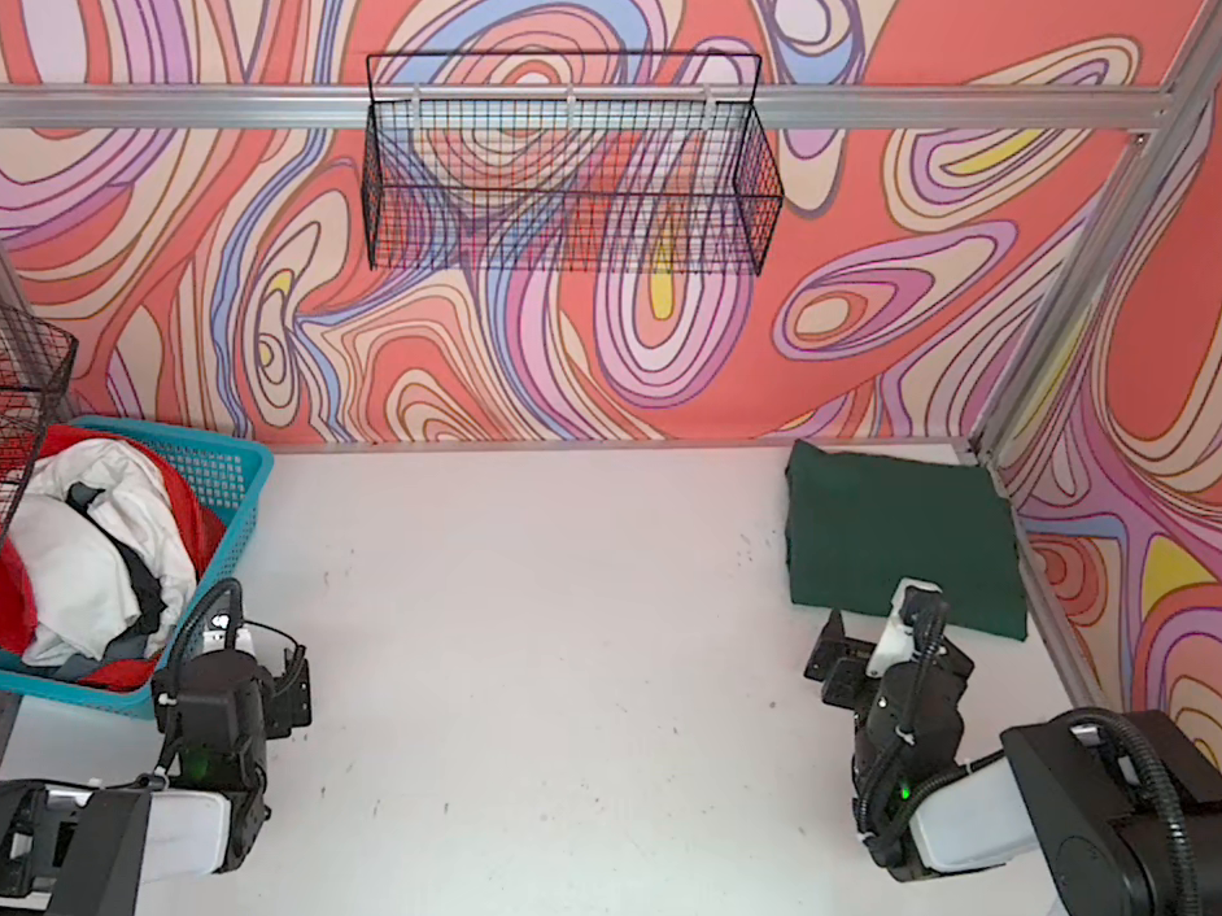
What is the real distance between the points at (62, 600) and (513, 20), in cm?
70.6
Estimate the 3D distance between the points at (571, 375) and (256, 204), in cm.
43.3
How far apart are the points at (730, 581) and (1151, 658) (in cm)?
42.5
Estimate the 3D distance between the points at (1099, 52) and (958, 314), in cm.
30.8
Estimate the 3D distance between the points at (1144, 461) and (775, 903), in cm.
60.4
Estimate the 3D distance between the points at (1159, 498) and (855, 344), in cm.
37.0
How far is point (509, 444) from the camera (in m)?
1.290
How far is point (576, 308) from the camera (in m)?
1.147
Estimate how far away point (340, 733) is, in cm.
97.8
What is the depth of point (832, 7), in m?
0.899
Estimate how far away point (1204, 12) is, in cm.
87.5
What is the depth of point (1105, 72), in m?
0.931
